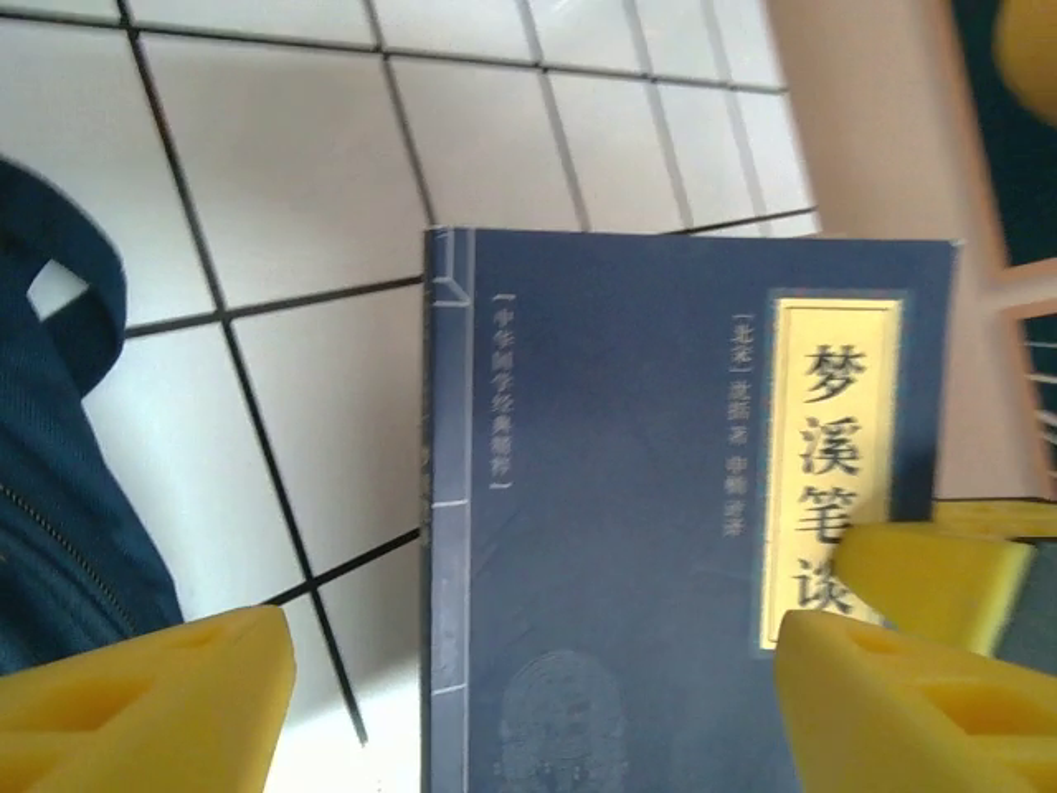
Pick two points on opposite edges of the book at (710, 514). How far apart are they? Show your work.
Actual span ≈ 12.8 cm
Opposite edges: (423, 510), (922, 518)
Apparent span = √((922 − 423)² + (518 − 510)²) = 499 px
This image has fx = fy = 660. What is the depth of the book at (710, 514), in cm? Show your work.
Distance = focal length × actual span / apparent span = 660 × 12.8 / 499 = 16.9 cm
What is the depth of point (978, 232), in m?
0.519
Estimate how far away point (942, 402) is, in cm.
16.4
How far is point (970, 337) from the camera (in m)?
0.540
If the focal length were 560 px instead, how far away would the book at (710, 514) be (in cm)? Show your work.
Distance = focal length × actual span / apparent span = 560 × 12.8 / 499 = 14.4 cm
